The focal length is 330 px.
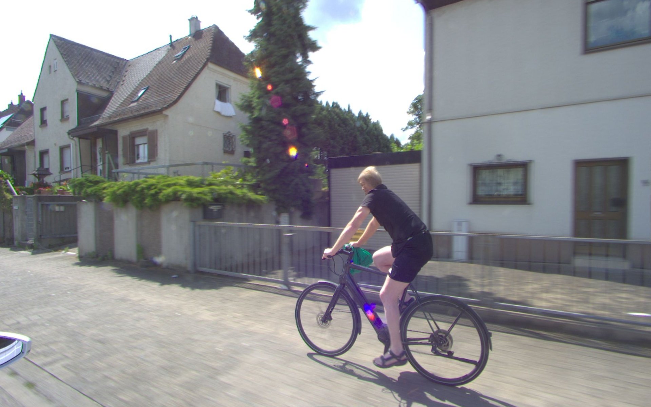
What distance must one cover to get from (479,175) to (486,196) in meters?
0.53

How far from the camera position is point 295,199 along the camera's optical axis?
904 cm

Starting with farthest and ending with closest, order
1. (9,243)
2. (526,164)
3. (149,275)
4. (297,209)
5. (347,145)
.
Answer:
(347,145) → (9,243) → (297,209) → (526,164) → (149,275)

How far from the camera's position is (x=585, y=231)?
7033 millimetres

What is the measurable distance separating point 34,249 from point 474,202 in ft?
42.9

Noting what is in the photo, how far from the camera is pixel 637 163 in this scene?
641cm

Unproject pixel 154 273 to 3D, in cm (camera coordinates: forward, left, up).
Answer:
(675, 348, -125)

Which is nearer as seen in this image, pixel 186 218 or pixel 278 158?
pixel 186 218

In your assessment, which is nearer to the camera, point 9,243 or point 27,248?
point 27,248

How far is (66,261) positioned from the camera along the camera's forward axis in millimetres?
8339

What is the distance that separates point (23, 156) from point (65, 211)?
16.4 m

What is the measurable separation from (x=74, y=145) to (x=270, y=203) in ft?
55.4

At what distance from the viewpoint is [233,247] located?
7.71 meters

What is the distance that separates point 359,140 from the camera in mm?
18614

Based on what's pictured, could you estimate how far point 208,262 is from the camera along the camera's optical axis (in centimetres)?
708

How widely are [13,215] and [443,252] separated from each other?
53.0ft

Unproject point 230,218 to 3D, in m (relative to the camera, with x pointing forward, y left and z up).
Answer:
(7.63, 2.18, -0.19)

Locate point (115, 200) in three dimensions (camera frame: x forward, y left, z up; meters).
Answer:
(8.14, 5.15, 0.22)

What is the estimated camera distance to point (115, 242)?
27.5ft

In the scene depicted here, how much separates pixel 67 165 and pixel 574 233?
24686 mm

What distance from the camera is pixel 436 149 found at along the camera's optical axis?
8.35 m

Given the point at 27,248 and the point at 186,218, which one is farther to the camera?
the point at 27,248

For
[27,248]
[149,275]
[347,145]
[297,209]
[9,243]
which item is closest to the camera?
[149,275]
